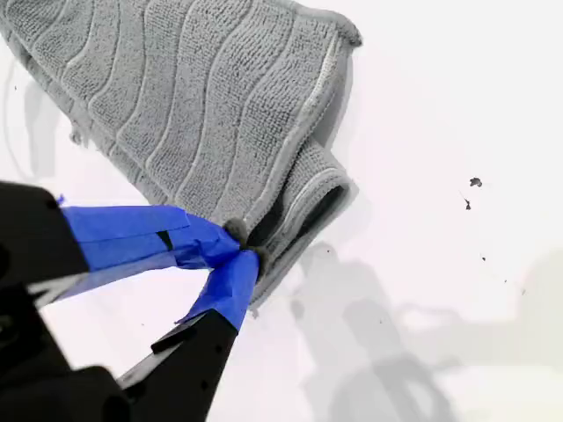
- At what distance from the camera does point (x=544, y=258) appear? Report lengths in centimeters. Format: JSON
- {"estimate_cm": 12.3}
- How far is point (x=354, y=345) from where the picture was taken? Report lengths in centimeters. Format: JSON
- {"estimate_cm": 16.3}
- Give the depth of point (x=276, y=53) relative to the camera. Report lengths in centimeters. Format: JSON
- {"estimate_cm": 14.4}
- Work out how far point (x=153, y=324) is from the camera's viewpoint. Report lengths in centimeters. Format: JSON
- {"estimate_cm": 22.5}
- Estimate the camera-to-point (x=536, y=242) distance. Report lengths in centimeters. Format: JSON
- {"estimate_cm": 12.3}
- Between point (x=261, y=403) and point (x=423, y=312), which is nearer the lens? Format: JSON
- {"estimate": "point (x=423, y=312)"}
